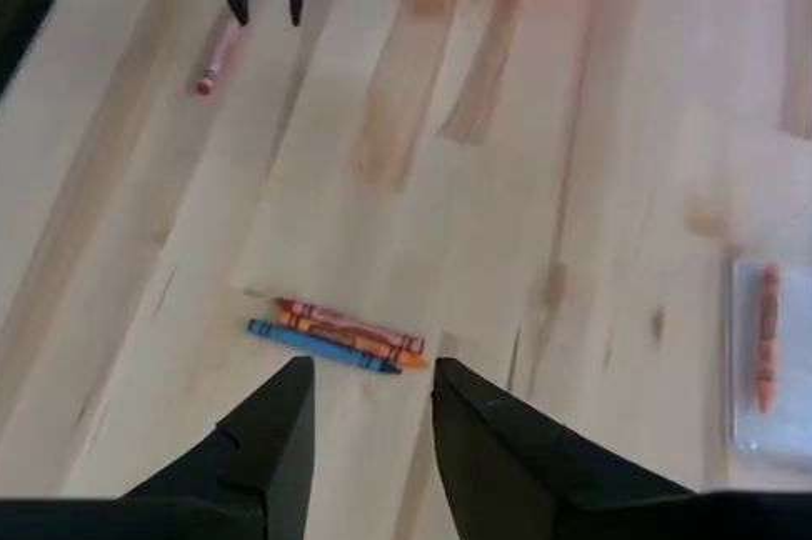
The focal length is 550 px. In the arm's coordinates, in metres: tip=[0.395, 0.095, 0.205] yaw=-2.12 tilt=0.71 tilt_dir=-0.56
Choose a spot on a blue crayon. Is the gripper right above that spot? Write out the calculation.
Blue crayon: at (260, 330)
Spot straight below the gripper: (349, 457)
Gap right in the picture ≈ -0.051 m
Gap up in the picture ≈ 0.070 m
Picture right, in the arm's axes = (cos(yaw), sin(yaw)) = (cos(-2.12), sin(-2.12)) = (-0.522, -0.853)
Picture up, in the arm's axes = (-sin(yaw), cos(yaw)) = (0.853, -0.522)
Move = gap right × picture right + gap up × picture up = -0.051 × (-0.522, -0.853) + 0.070 × (0.853, -0.522) = (0.086, 0.007) m
Target = tip + move = (0.395, 0.095) + (0.086, 0.007) = (0.481, 0.102) m
Distance to move = √(0.086² + 0.007²) = 0.086 m
Lined up (within 0.02 m)? 0.086 ≥ 0.02, so no
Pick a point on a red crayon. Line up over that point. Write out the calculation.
Red crayon: at (300, 309)
Spot straight below the gripper: (349, 457)
Gap right in the picture ≈ -0.029 m
Gap up in the picture ≈ 0.083 m
Picture right, in the arm's axes = (cos(yaw), sin(yaw)) = (cos(-2.12), sin(-2.12)) = (-0.522, -0.853)
Picture up, in the arm's axes = (-sin(yaw), cos(yaw)) = (0.853, -0.522)
Move = gap right × picture right + gap up × picture up = -0.029 × (-0.522, -0.853) + 0.083 × (0.853, -0.522) = (0.086, -0.019) m
Target = tip + move = (0.395, 0.095) + (0.086, -0.019) = (0.481, 0.076) m
Distance to move = √(0.086² + (-0.019)²) = 0.088 m
Lined up already (within 0.02 m)? 0.088 ≥ 0.02, so no
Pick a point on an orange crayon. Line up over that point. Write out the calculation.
Orange crayon: at (772, 274)
Spot straight below the gripper: (349, 457)
Gap right in the picture ≈ 0.273 m
Gap up in the picture ≈ 0.113 m
Picture right, in the arm's axes = (cos(yaw), sin(yaw)) = (cos(-2.12), sin(-2.12)) = (-0.522, -0.853)
Picture up, in the arm's axes = (-sin(yaw), cos(yaw)) = (0.853, -0.522)
Move = gap right × picture right + gap up × picture up = 0.273 × (-0.522, -0.853) + 0.113 × (0.853, -0.522) = (-0.046, -0.292) m
Target = tip + move = (0.395, 0.095) + (-0.046, -0.292) = (0.349, -0.197) m
Distance to move = √((-0.046)² + (-0.292)²) = 0.296 m
Lined up already (within 0.02 m)? 0.296 ≥ 0.02, so no
